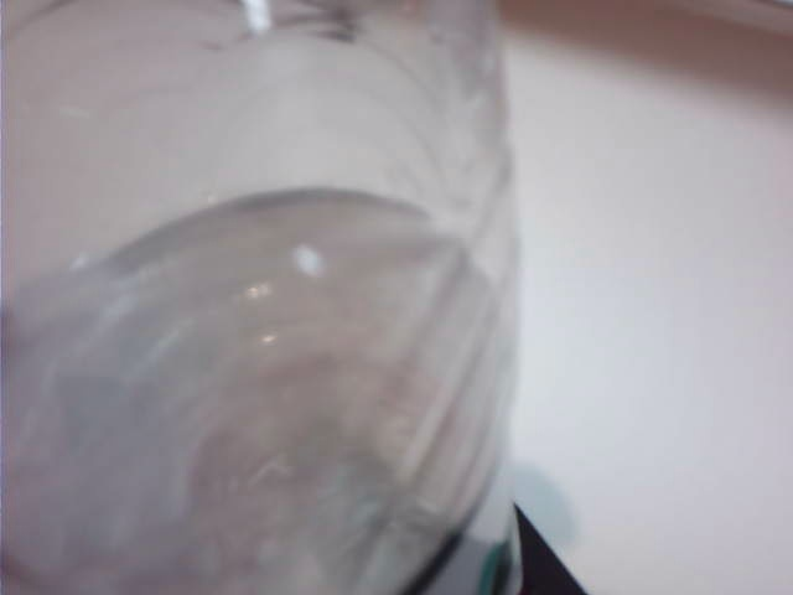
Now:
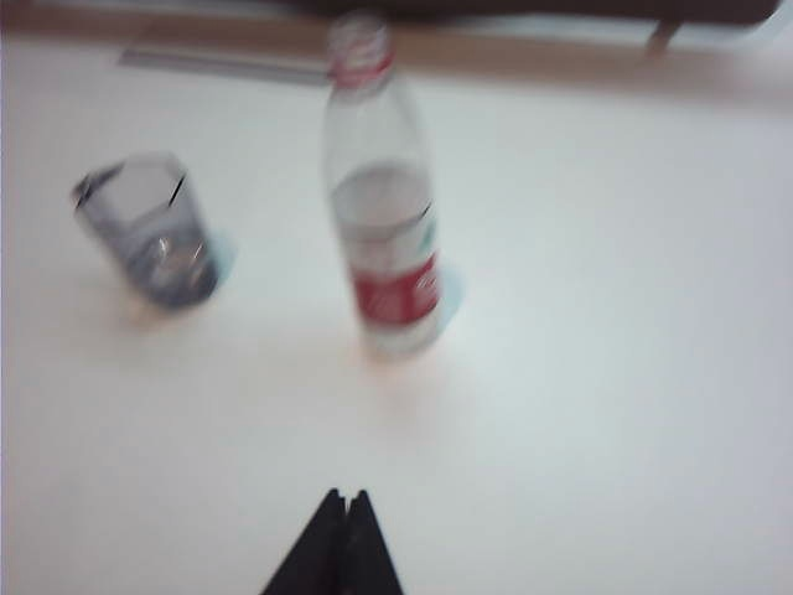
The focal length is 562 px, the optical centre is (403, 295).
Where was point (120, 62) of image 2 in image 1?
out of view
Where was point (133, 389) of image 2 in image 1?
out of view
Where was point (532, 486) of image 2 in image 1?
out of view
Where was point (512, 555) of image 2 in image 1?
out of view
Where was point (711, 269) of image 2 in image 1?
out of view
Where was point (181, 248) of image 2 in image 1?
out of view
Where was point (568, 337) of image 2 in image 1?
out of view
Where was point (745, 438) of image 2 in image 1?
out of view
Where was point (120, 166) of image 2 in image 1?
out of view
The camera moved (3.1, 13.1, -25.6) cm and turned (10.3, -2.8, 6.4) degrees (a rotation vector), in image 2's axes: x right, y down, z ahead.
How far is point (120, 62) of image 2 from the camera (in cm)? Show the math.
Same point in image 1: out of view, so can't triangulate
Depth ≈ 78.1 cm
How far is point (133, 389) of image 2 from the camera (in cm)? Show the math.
Same point in image 1: out of view, so can't triangulate
Depth ≈ 43.8 cm
